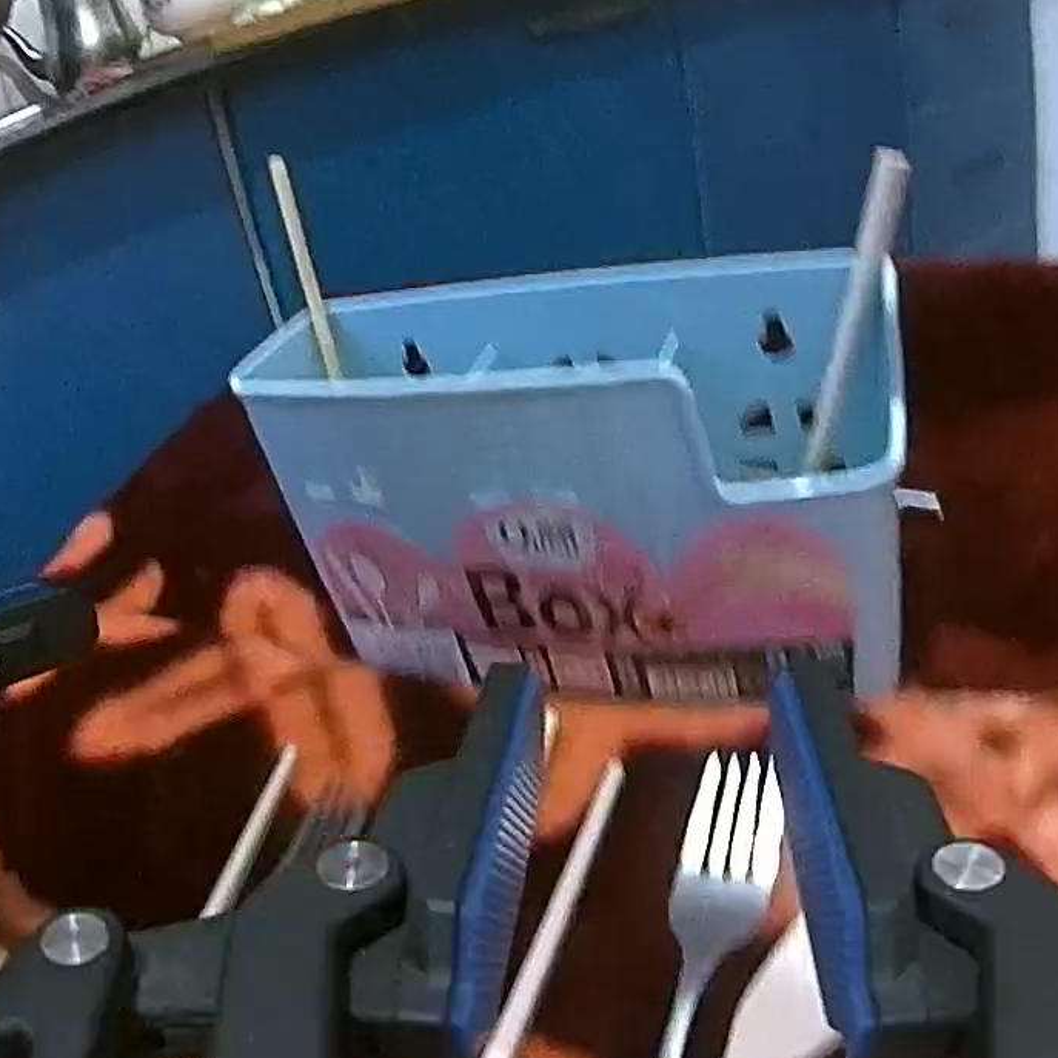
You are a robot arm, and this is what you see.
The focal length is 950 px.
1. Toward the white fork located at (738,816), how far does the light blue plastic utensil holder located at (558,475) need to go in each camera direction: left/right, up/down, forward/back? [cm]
Right: 4.6 cm, down: 8.9 cm, back: 1.0 cm.
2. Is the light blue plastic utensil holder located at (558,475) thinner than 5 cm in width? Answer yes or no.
No.
